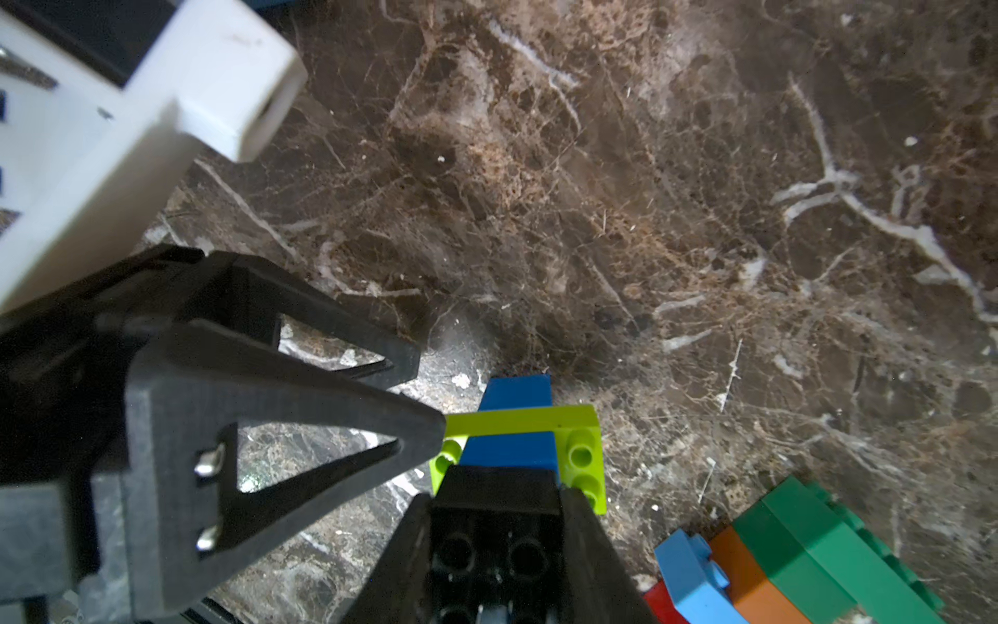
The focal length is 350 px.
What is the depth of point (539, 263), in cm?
17.3
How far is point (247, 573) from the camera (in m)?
0.223
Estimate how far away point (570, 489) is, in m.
0.092
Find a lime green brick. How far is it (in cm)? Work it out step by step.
Pixel: (857, 560)
Opposite edges: (834, 579), (876, 537)
Size in the image = sqrt((876 - 834)^2 + (579 - 537)^2) = 59 px
Actual size: about 2.4 cm
Distance = focal length * actual size / size in the image = 350 * 2.4 / 59 = 14.2 cm
